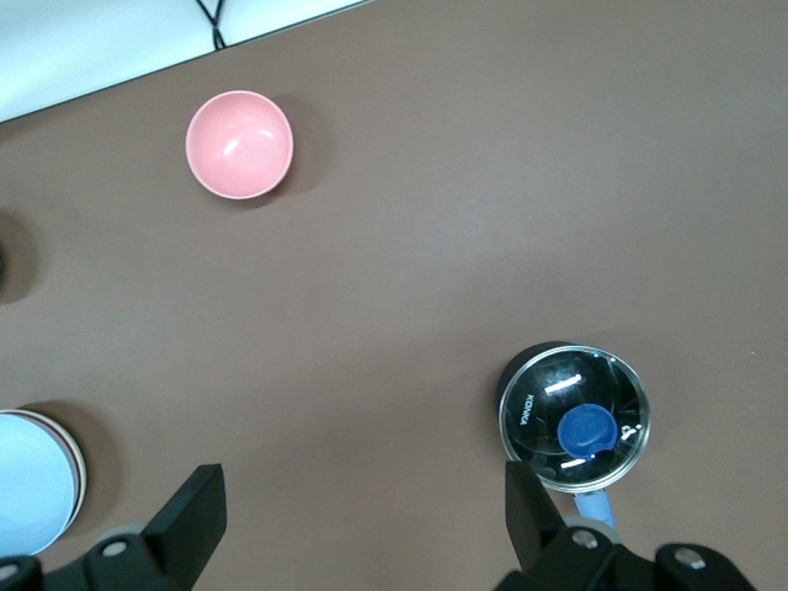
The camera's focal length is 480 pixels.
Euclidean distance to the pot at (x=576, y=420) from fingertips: 15.8 in.
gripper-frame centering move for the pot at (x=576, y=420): 8.1 in to the right, then 4.3 in down.
